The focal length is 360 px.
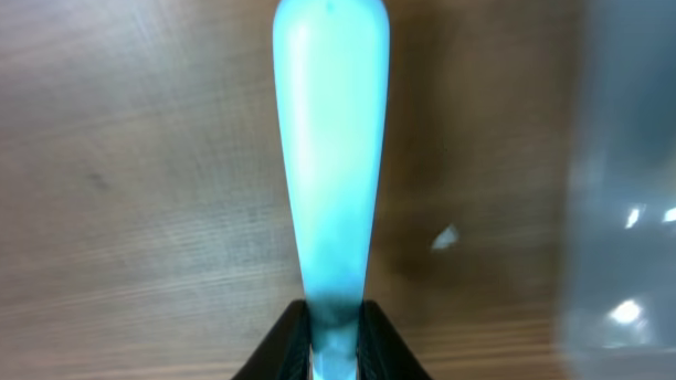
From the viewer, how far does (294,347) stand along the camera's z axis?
0.070 meters

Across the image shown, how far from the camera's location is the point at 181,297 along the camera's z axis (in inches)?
6.04

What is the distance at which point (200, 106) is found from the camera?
0.381 ft

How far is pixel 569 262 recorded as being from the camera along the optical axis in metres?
0.136

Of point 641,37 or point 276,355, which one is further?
point 641,37

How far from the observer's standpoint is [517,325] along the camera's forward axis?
15.1 centimetres

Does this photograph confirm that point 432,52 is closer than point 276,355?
No

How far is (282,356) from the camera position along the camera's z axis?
0.210 ft

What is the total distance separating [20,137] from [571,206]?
195mm

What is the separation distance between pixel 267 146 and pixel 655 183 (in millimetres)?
132

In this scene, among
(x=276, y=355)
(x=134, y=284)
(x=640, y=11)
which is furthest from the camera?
(x=134, y=284)

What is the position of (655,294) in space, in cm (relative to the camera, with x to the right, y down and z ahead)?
(12.6, 4.1, 14.1)

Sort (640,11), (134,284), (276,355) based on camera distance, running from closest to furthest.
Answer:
(276,355), (640,11), (134,284)

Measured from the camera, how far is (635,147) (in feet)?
0.378

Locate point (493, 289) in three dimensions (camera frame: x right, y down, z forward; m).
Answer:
(0.062, 0.040, 0.144)

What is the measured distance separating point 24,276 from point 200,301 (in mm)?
77

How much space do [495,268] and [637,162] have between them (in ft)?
0.194

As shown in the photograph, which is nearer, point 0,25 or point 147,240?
point 0,25

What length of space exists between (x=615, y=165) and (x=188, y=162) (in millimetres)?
145

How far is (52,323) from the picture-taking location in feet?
0.540

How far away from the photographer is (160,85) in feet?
0.372

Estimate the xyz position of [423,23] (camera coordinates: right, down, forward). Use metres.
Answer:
(0.024, -0.048, 0.102)

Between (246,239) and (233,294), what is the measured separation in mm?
30
